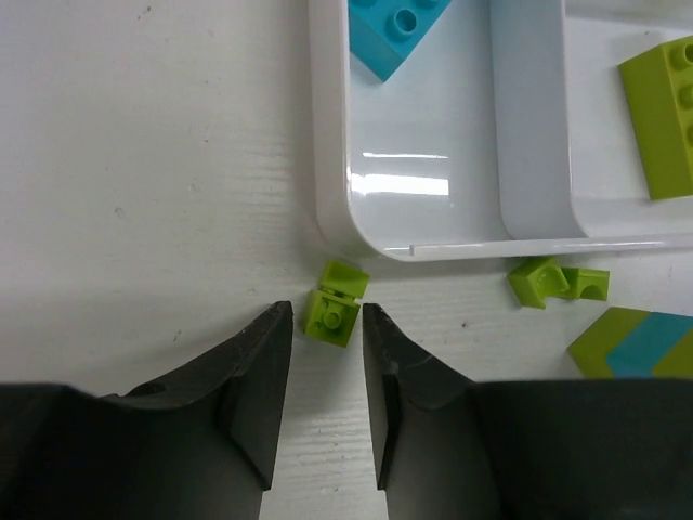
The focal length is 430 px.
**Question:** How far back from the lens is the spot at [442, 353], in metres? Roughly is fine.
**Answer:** 0.17 metres, roughly.

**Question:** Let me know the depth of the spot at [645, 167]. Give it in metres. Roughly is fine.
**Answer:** Estimated at 0.19 metres.

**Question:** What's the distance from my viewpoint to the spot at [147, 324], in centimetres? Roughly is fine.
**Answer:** I'd say 14 centimetres.

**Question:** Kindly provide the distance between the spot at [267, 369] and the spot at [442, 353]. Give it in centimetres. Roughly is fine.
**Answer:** About 9 centimetres.

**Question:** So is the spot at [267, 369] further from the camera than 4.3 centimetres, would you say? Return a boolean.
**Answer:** True

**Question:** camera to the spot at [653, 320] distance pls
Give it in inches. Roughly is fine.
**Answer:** It's about 7 inches away.

